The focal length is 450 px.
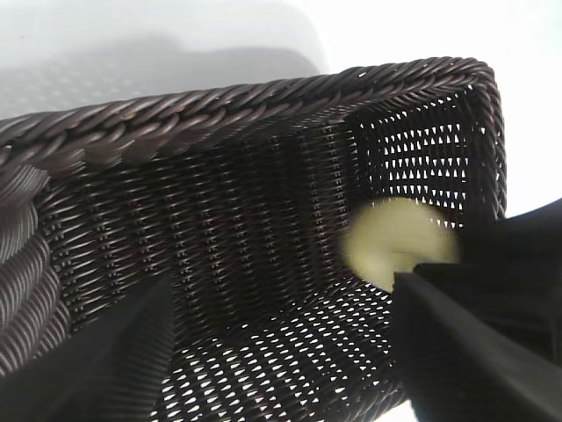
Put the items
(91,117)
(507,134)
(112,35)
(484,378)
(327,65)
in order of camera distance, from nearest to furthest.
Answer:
1. (484,378)
2. (91,117)
3. (112,35)
4. (327,65)
5. (507,134)

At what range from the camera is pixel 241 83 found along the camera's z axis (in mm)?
285

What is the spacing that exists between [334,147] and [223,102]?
15.7cm

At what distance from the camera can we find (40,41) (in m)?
0.230

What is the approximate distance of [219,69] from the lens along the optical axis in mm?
278

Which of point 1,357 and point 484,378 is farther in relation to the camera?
point 1,357

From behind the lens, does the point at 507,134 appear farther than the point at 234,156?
Yes

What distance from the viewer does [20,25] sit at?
0.225 meters

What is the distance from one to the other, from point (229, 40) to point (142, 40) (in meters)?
0.052

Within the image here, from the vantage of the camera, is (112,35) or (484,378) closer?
(484,378)

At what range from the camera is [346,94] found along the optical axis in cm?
20.2

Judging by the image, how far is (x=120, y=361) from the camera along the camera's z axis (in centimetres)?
8.2

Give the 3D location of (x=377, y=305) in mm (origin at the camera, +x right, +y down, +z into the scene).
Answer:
(63, 73, 314)

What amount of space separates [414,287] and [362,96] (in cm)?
11.9

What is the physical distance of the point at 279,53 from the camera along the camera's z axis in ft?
0.970

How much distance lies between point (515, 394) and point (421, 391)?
0.038 meters

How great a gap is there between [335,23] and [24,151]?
23.0 centimetres

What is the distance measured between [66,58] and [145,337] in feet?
0.633

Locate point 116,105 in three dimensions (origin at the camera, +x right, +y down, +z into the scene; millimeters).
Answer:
(-58, -32, 155)

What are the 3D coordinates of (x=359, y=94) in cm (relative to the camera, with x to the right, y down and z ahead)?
(3.3, -4.7, 20.5)

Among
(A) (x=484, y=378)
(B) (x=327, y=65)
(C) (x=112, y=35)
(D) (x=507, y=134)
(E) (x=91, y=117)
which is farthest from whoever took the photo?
(D) (x=507, y=134)

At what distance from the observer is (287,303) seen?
31.3 centimetres

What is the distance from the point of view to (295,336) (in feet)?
0.960
